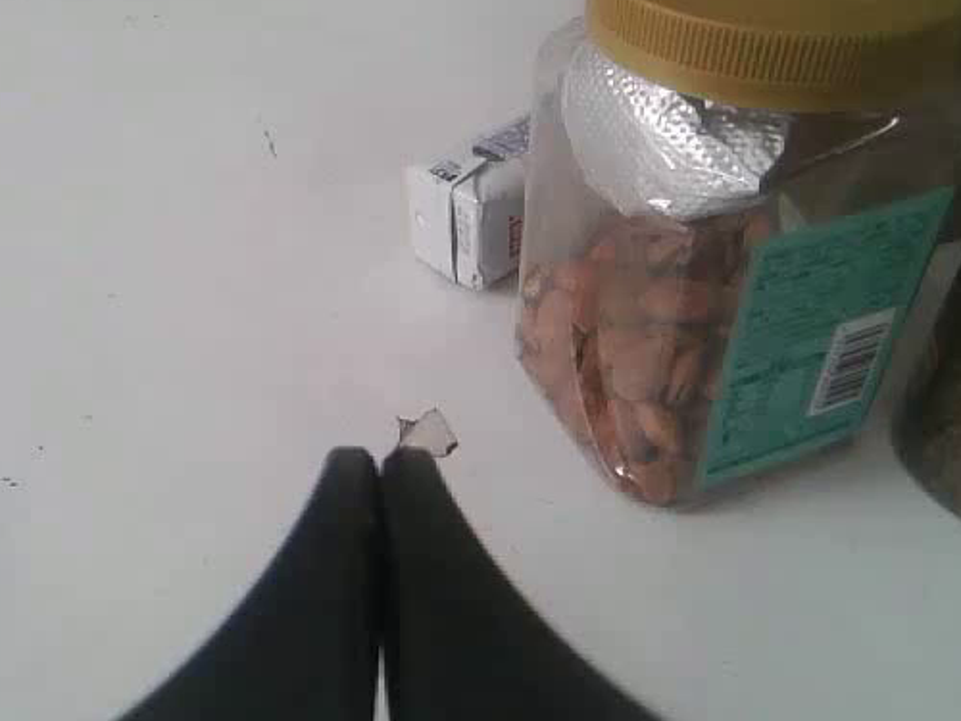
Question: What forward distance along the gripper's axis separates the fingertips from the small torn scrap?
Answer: approximately 180 mm

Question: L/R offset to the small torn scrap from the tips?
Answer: right: 20 mm

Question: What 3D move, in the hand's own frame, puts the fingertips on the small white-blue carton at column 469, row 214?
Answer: right: 37 mm / down: 34 mm / forward: 235 mm

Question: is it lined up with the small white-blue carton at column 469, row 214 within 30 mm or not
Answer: no

